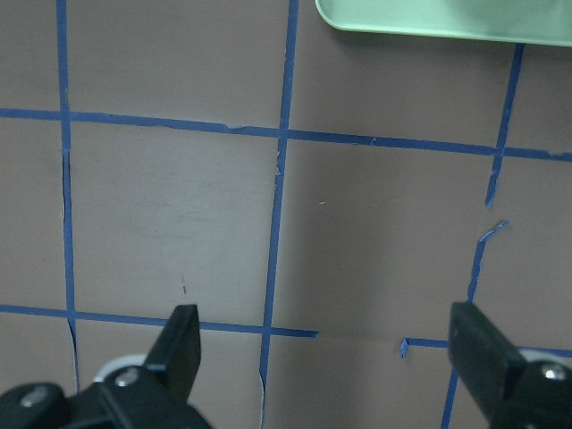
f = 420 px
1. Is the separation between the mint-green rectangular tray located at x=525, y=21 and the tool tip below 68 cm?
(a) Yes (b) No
(a)
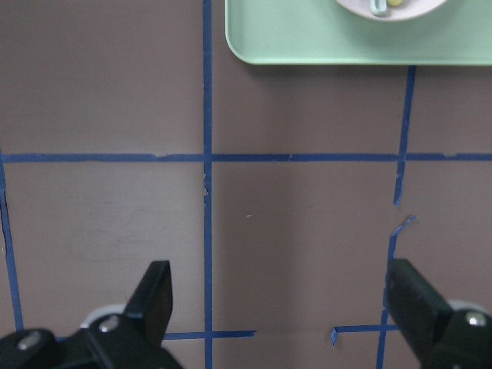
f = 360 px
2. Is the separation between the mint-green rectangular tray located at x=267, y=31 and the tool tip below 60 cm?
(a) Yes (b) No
(a)
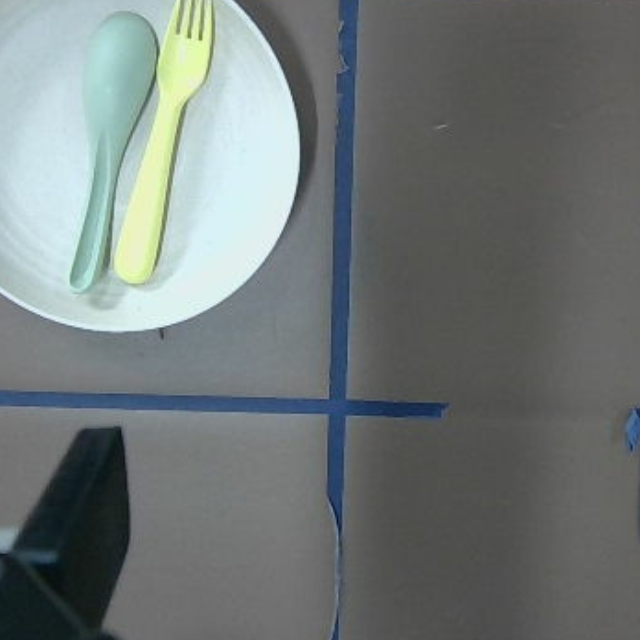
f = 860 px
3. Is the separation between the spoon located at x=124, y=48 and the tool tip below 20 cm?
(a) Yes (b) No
(b)
